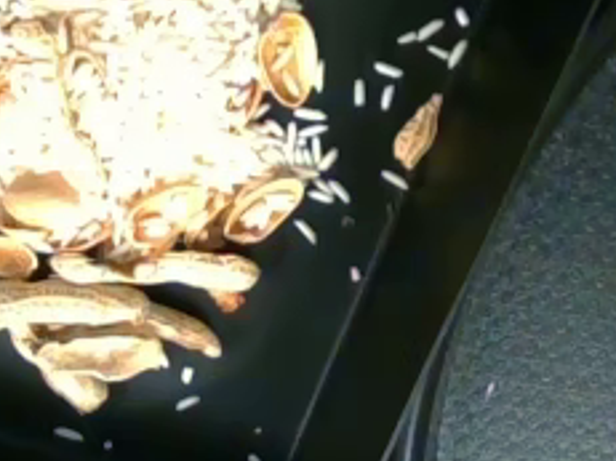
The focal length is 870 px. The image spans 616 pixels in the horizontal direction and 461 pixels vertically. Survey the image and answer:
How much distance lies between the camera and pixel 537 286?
21.5 centimetres

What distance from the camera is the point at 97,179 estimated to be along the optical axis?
0.638ft

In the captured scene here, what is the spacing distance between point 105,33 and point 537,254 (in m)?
0.113

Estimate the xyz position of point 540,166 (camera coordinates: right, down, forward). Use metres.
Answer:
(0.055, -0.015, 0.208)

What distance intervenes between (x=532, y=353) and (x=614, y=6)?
85 millimetres

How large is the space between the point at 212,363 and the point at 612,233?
0.341 ft

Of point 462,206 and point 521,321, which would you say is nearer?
point 462,206

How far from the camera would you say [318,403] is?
8.55 inches

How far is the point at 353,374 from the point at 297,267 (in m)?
0.029

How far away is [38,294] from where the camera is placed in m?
0.198

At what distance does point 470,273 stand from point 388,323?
31 mm

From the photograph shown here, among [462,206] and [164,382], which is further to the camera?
[164,382]

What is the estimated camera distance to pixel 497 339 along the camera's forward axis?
0.217 meters

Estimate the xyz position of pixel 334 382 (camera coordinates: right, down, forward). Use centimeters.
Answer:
(0.7, 3.8, 21.5)

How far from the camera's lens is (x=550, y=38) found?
0.173 m

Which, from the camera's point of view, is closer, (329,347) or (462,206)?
(462,206)

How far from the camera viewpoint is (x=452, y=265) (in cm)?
18.4

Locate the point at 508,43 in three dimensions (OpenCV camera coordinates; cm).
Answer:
(4.3, -4.0, 18.9)

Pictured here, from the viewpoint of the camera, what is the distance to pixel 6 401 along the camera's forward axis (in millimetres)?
212

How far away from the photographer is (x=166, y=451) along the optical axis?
218 mm

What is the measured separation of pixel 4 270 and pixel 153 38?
6.4cm
